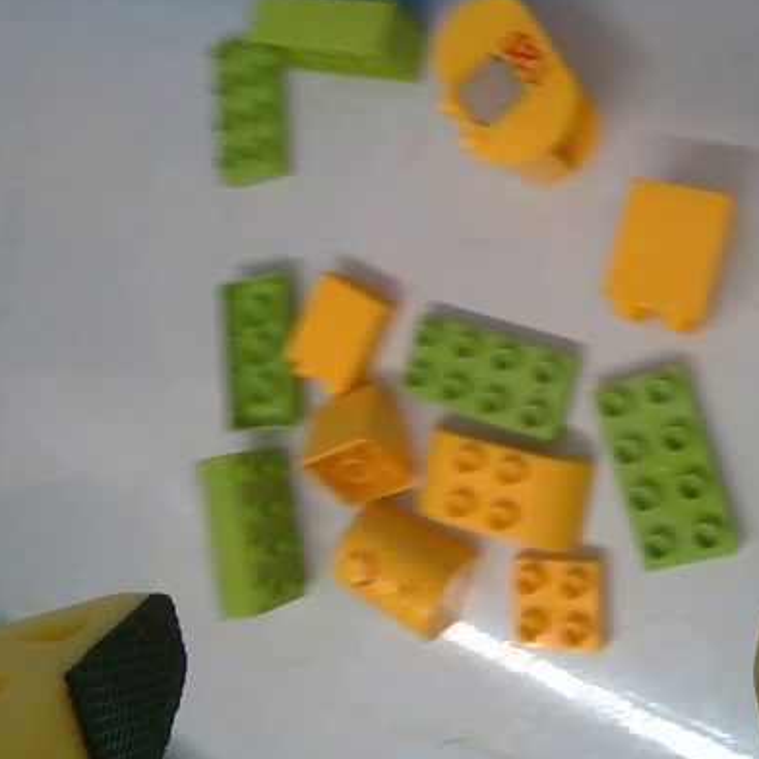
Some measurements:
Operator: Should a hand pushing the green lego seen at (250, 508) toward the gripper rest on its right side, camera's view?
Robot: No.
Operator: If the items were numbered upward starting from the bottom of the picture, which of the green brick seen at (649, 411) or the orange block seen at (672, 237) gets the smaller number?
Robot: The green brick.
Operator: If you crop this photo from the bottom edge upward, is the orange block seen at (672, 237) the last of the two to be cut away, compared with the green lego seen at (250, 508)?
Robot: Yes.
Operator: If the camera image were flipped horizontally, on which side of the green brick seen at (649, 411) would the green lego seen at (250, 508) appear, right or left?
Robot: Right.
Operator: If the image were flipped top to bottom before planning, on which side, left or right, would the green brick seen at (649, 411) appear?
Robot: Right.
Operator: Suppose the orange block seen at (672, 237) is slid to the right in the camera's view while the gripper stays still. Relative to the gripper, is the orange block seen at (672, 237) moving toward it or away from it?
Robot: Away from it.
